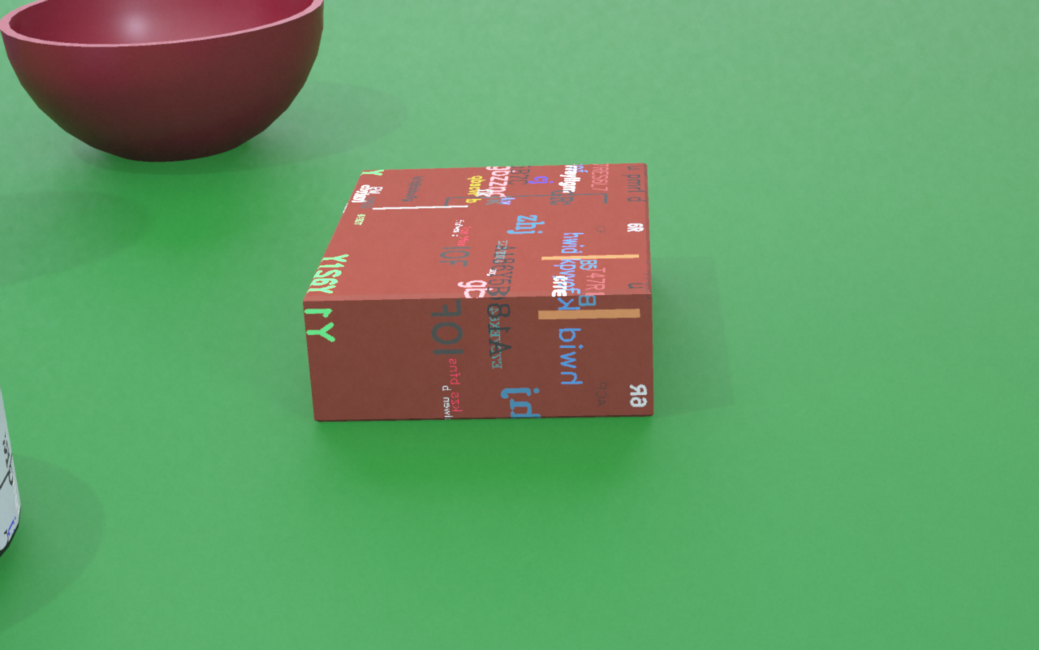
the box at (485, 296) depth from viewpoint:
35.7 cm
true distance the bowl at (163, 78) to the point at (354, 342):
18.4 cm
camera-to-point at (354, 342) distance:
36.2 cm
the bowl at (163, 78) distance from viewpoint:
51.5 cm
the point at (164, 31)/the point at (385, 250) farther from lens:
the point at (164, 31)
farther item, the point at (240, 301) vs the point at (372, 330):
the point at (240, 301)
